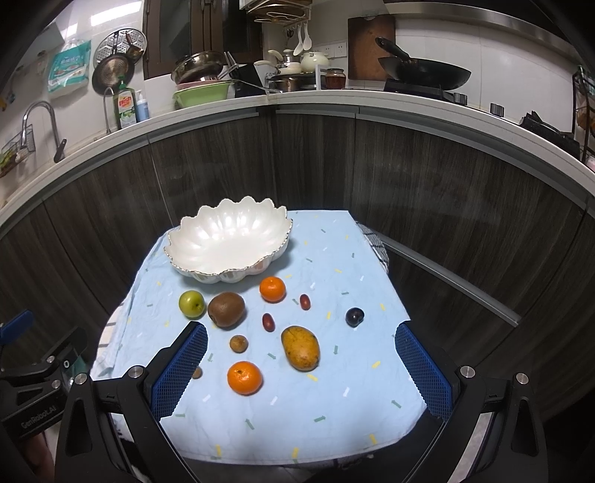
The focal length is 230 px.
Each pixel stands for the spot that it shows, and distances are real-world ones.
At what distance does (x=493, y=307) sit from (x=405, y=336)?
1.772ft

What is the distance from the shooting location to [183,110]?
19.83 inches

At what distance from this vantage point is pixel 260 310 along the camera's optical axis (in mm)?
382

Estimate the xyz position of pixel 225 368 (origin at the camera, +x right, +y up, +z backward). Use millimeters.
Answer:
(-109, -163, -295)

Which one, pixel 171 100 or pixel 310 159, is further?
pixel 171 100

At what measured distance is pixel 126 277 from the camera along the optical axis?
629mm

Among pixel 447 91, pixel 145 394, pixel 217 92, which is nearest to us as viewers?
pixel 145 394

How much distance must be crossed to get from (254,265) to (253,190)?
0.541 metres

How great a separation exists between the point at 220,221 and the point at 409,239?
491 mm

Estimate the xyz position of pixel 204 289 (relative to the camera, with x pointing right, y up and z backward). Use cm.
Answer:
(-18.9, -6.3, -42.2)

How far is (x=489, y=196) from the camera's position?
13.07 inches

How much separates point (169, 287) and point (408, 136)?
0.609 metres

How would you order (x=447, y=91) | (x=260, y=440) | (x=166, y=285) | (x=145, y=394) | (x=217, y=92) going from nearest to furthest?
(x=145, y=394)
(x=260, y=440)
(x=166, y=285)
(x=447, y=91)
(x=217, y=92)

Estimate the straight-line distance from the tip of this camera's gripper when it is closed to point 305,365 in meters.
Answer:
0.182

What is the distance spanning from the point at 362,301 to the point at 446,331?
40.3cm

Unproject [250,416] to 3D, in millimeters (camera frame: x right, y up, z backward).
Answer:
(-65, -205, -238)

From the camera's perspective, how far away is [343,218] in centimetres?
59.5

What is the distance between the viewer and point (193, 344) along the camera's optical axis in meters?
0.092

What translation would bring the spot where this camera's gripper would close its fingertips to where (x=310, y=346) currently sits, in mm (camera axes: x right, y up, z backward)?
(13, -83, -163)

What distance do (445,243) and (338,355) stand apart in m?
0.371

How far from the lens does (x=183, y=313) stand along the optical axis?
0.351 meters

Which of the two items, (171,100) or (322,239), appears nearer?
(322,239)

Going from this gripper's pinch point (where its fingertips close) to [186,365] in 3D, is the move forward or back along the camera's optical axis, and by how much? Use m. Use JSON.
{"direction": "back", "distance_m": 0.046}

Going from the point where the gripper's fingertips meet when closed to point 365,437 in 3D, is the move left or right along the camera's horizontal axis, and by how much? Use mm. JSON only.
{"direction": "right", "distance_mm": 78}

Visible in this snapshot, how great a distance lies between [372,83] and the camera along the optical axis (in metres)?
0.819

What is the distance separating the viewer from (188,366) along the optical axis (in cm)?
8.6
